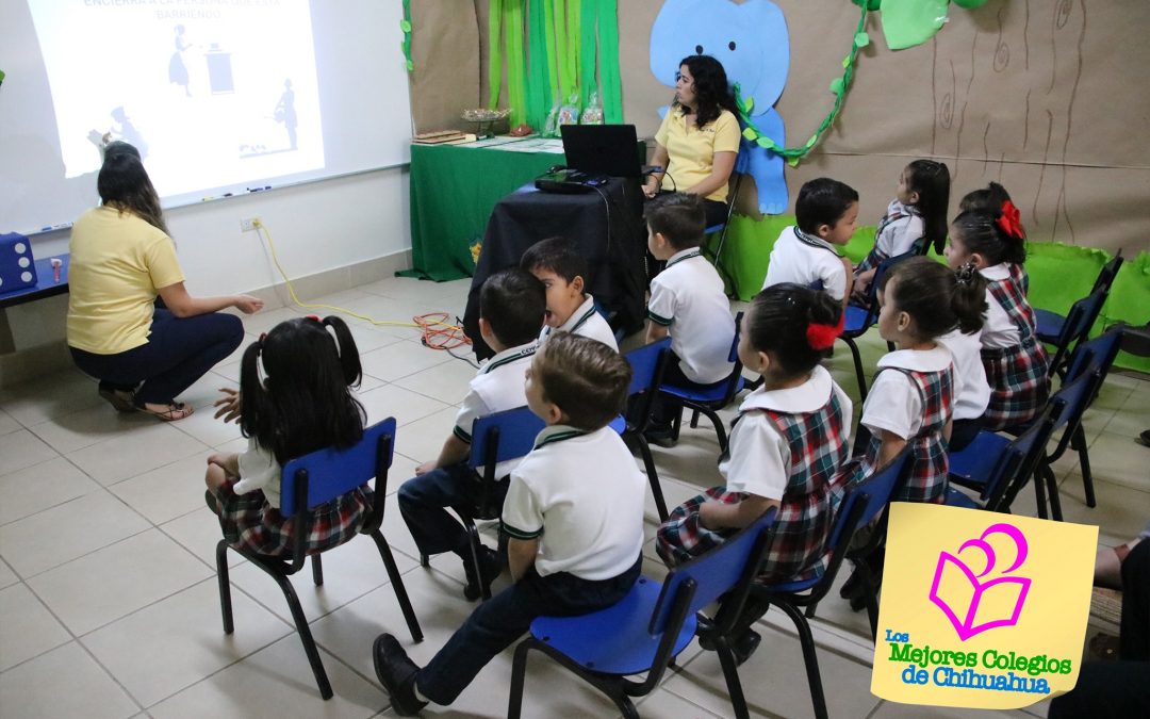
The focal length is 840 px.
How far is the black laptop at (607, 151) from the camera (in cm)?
384.8
